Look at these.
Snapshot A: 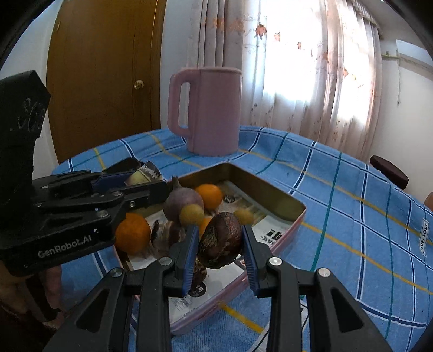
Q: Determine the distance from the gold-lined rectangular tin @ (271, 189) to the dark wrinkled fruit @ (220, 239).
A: ~0.137 m
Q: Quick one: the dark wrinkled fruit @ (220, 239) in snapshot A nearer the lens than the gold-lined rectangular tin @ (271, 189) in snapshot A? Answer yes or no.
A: yes
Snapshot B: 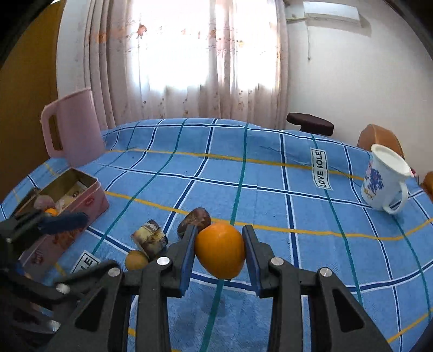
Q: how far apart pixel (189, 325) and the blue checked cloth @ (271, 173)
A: ~0.262 m
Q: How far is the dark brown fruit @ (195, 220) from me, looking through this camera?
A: ~0.172 m
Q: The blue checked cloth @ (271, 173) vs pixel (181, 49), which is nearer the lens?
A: the blue checked cloth @ (271, 173)
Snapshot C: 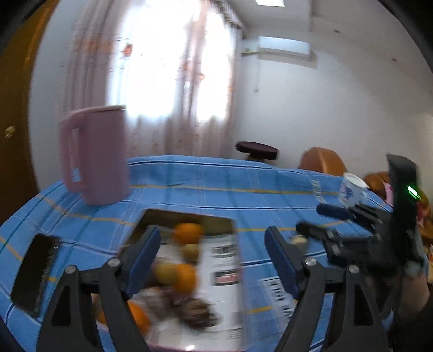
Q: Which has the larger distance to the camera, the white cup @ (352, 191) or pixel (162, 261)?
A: the white cup @ (352, 191)
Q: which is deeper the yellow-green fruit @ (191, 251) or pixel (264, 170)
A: pixel (264, 170)
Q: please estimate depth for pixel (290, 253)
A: ~0.083 m
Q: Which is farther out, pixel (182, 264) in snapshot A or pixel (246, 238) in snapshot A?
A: pixel (246, 238) in snapshot A
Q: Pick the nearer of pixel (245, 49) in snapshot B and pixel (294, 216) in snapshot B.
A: pixel (294, 216) in snapshot B
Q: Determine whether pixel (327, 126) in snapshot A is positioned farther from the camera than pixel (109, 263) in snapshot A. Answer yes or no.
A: yes
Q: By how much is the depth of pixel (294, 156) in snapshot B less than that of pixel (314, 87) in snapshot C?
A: 1.521 m
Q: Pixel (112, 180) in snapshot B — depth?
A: ~0.279 m
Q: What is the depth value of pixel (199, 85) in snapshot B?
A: ~1.174 m
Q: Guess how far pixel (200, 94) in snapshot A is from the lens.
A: ~0.327 m
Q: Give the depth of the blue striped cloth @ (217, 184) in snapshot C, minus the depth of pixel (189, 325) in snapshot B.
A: 0.342 m
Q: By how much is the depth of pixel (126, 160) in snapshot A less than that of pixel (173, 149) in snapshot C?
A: 1.086 m
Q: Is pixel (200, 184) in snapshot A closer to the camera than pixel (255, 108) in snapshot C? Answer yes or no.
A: yes
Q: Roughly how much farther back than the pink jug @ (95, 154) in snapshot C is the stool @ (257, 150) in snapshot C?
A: ~1.768 m
